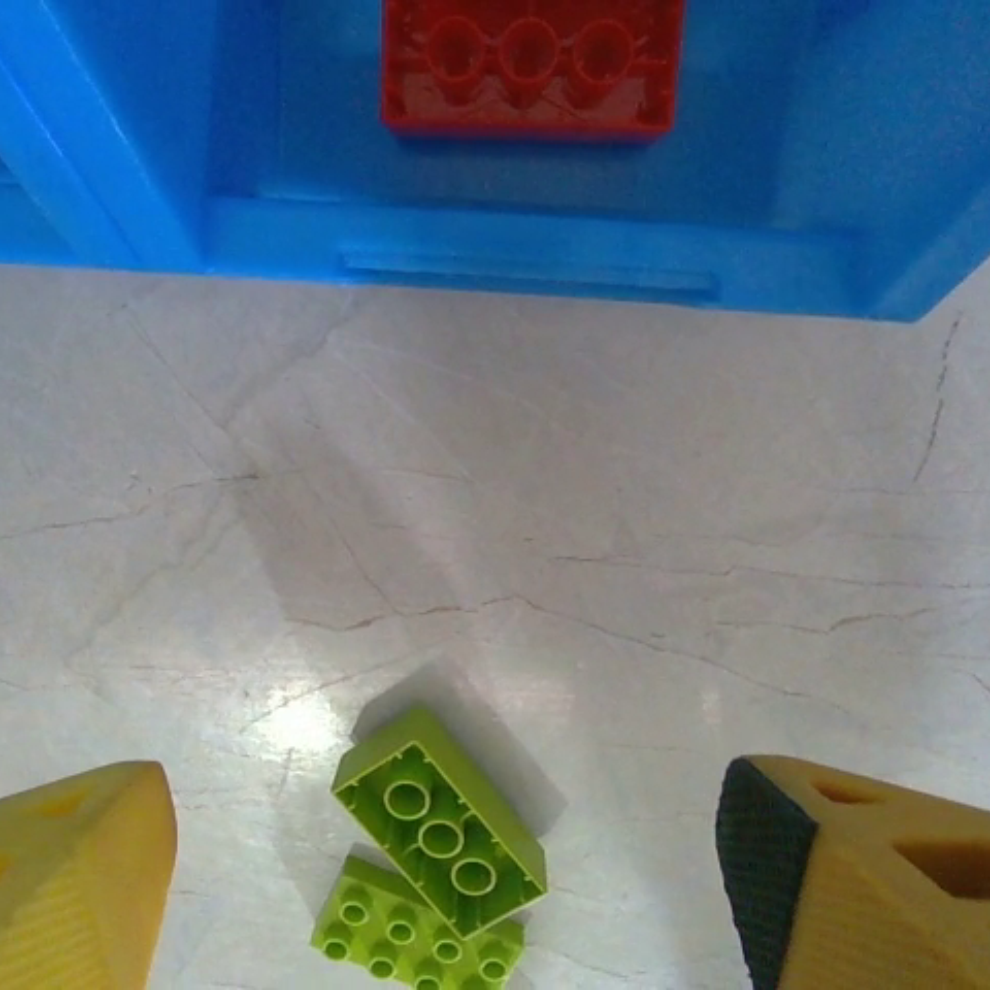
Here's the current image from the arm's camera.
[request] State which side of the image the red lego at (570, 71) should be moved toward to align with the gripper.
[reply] left
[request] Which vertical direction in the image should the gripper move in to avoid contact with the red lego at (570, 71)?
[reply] down
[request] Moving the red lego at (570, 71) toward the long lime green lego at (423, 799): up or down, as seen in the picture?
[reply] down
